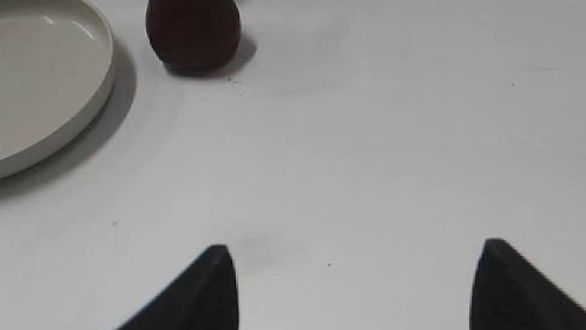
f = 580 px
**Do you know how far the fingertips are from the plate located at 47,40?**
44 centimeters

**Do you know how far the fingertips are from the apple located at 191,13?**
33 centimeters

